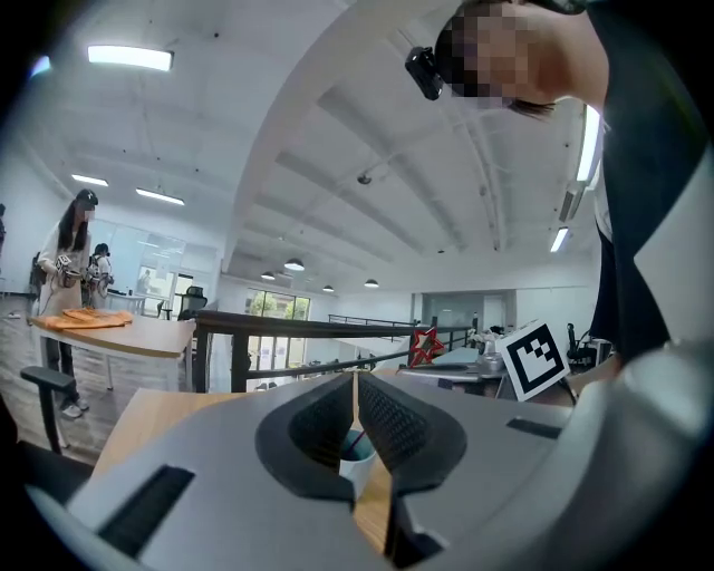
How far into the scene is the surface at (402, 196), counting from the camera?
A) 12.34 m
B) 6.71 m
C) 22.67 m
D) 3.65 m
D
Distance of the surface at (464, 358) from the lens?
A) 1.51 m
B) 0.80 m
A
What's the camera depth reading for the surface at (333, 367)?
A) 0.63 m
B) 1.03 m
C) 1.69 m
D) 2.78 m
B
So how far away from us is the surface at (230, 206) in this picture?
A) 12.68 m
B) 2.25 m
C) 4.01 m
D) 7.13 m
C
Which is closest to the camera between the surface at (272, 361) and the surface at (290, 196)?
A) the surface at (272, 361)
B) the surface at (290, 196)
B
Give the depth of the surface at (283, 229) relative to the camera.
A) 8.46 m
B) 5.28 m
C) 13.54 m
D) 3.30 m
B
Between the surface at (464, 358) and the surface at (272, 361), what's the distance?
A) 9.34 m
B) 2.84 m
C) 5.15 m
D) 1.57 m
A
